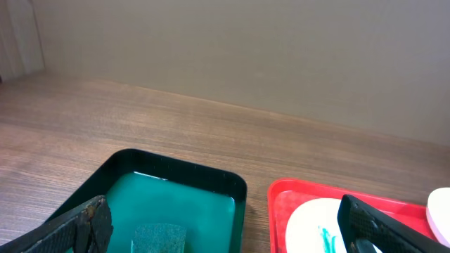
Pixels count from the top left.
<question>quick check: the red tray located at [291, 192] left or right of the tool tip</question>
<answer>The red tray located at [291, 192]? right.</answer>
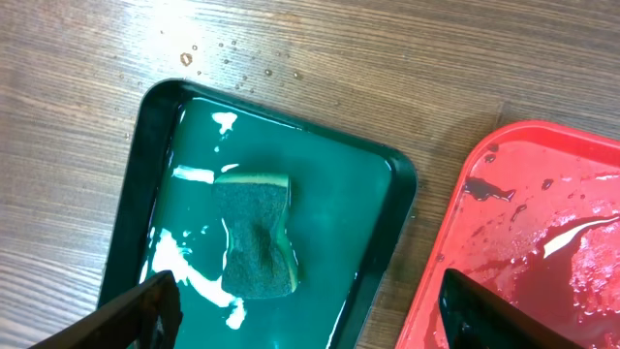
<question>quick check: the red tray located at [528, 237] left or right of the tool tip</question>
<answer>The red tray located at [528, 237]? right.</answer>
